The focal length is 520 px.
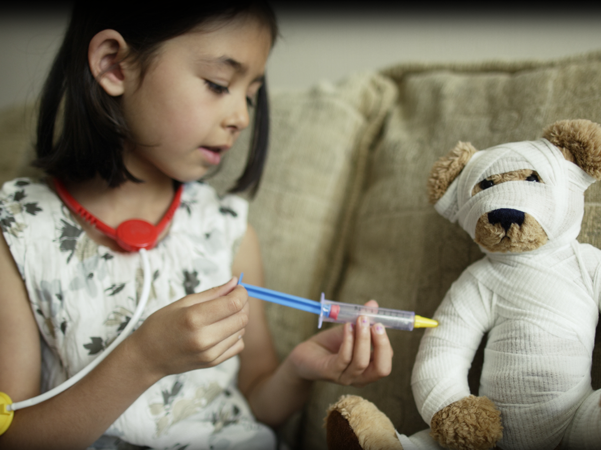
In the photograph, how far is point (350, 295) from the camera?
778 millimetres

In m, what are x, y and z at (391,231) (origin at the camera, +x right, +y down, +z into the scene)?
(0.13, 0.01, 0.74)

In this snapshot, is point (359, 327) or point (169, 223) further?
point (169, 223)

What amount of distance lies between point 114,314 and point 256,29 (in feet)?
1.32

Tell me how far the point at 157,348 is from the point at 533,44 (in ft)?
2.40

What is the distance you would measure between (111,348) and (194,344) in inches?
5.8

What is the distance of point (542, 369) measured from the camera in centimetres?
44

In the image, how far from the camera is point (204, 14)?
63cm

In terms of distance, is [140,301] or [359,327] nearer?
[359,327]

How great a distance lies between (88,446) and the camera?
67 centimetres

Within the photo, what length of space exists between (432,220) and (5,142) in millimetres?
882

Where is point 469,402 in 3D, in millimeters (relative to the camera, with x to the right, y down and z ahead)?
(149, 156, 453)

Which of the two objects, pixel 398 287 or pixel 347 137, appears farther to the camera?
pixel 347 137

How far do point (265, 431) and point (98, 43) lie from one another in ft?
1.84

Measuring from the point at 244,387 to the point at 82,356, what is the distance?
0.25 m

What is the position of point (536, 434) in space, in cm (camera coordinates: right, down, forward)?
(20, 18, 44)

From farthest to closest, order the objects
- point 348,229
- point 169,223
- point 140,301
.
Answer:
point 348,229 > point 169,223 > point 140,301

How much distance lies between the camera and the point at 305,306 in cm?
54

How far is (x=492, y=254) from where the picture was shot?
51 cm

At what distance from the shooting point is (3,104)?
1322mm

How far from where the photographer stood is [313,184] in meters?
0.93

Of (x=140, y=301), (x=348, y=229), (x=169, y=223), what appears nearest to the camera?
(x=140, y=301)

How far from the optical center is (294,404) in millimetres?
743
